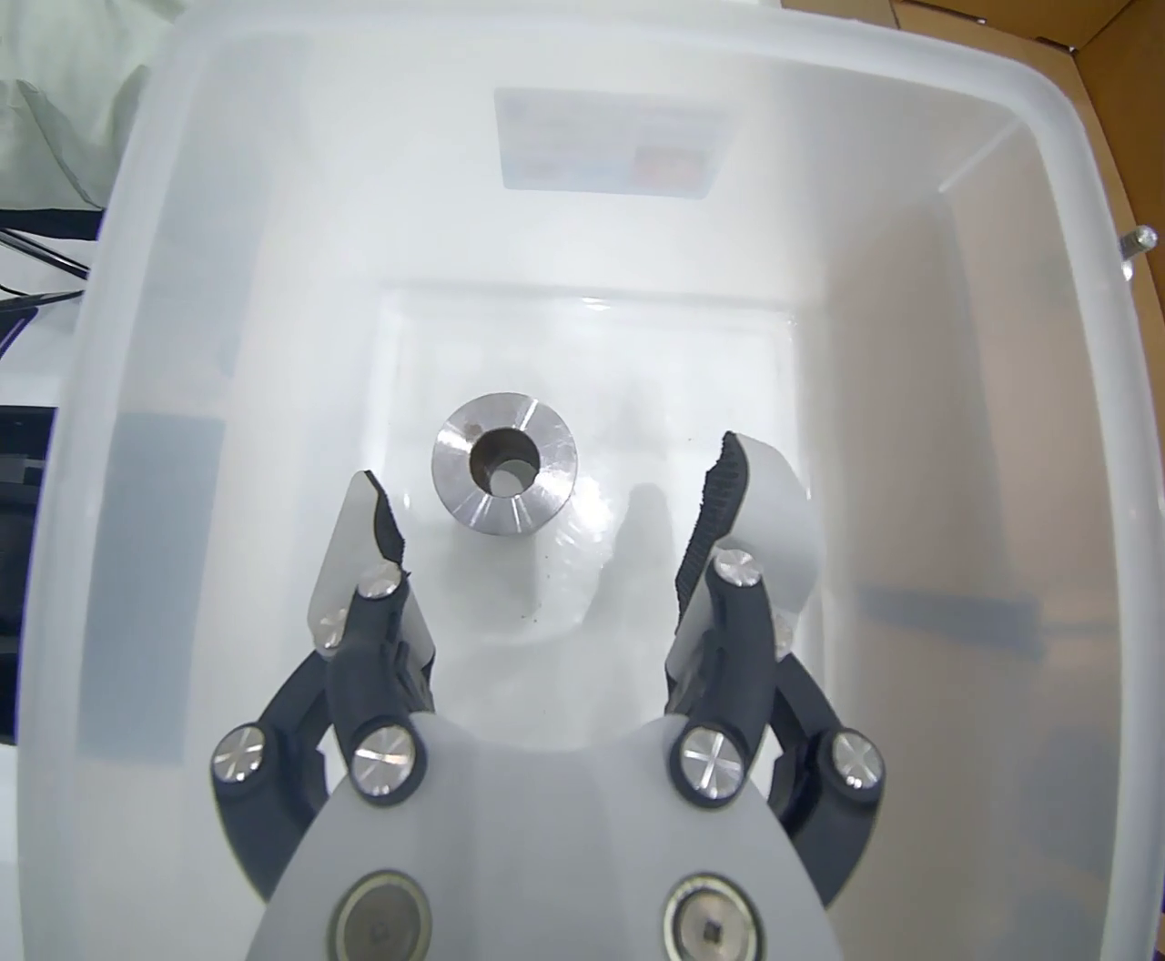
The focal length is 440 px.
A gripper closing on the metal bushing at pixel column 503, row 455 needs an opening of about 3.7 cm.
